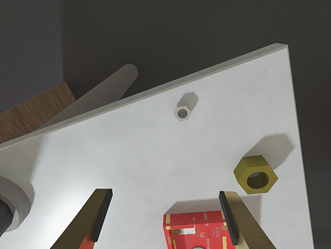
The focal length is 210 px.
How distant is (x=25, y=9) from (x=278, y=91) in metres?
1.268

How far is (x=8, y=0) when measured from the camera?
101.5 cm

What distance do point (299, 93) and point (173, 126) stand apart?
1184 millimetres

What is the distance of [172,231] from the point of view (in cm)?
29.7

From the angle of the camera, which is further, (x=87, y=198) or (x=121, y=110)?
(x=87, y=198)

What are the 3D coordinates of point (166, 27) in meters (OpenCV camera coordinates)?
(0.006, -0.483, 1.036)

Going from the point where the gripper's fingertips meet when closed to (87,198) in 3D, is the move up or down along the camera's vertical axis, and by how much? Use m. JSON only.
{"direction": "down", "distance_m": 0.060}

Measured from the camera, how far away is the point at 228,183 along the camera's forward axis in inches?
10.28

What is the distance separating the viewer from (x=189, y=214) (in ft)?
0.925

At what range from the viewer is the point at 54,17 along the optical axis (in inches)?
40.88

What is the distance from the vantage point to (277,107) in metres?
0.217

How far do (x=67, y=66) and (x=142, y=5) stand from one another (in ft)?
1.691

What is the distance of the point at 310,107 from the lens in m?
1.178

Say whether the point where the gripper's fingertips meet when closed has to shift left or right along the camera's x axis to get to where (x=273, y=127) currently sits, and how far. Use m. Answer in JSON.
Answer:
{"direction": "right", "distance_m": 0.118}

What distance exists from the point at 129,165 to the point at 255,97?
0.163 m

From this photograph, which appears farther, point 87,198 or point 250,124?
point 87,198

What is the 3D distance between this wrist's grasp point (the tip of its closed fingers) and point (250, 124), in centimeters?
14.5

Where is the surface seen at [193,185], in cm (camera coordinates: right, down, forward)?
(3.6, 7.8, 26.4)

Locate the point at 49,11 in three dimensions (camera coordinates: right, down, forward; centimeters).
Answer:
(-57.4, -55.8, 102.8)

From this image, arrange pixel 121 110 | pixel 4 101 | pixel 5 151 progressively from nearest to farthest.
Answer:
1. pixel 121 110
2. pixel 5 151
3. pixel 4 101

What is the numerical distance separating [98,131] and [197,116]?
0.370ft

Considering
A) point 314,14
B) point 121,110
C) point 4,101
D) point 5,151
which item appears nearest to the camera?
point 121,110

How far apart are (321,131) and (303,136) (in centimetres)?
9.9

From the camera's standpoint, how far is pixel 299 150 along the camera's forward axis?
237 mm

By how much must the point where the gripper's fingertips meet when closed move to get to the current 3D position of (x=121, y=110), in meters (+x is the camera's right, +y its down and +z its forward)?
(-0.048, -0.055, 0.104)

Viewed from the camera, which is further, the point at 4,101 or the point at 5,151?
the point at 4,101

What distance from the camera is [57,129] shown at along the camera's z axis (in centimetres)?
24.0
